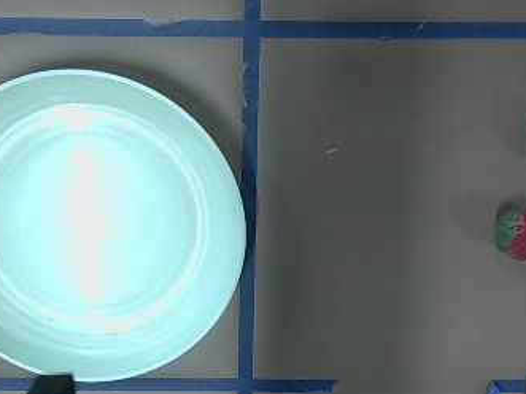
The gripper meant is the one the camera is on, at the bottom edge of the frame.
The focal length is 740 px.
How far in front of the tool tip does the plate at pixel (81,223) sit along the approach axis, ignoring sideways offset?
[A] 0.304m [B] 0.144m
A
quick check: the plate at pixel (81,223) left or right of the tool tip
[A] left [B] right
A
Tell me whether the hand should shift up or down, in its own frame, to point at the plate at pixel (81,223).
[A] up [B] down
B
